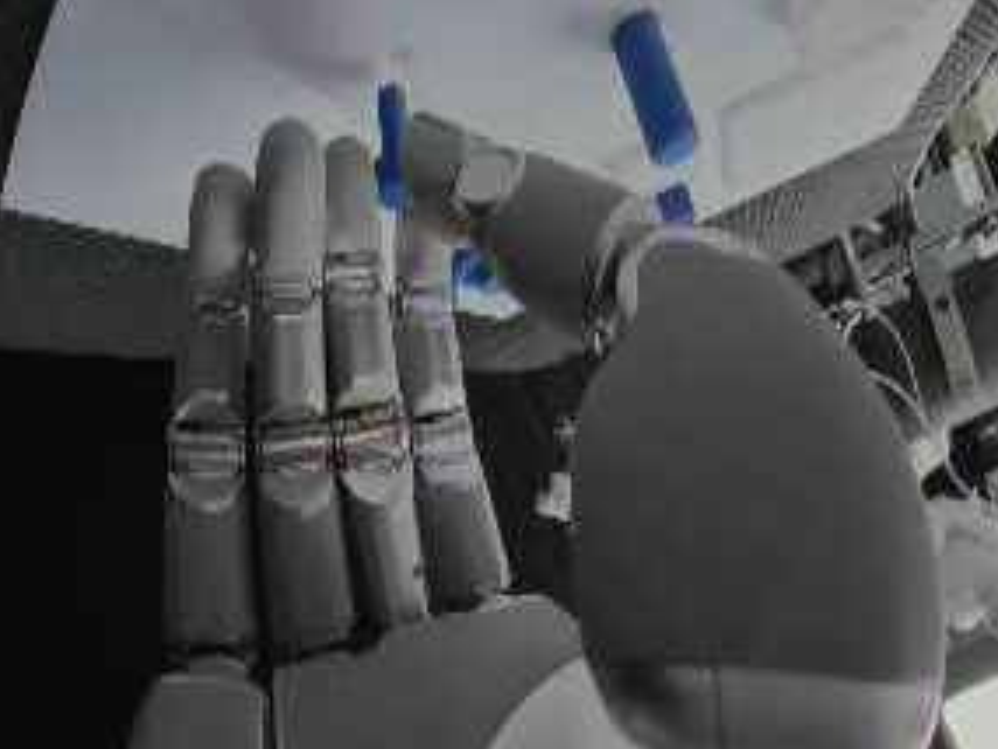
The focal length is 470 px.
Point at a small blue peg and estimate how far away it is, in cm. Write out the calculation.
Location: (653, 85)
Opposite edges: (629, 14), (681, 163)
Size in the image = sqrt((681 - 629)^2 + (163 - 14)^2) = 158 px
Real size: about 4.2 cm
Depth = focal length * real size / size in the image = 470 * 4.2 / 158 = 12.5 cm
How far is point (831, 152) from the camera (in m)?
0.314
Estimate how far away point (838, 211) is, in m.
0.512
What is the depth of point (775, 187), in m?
0.355
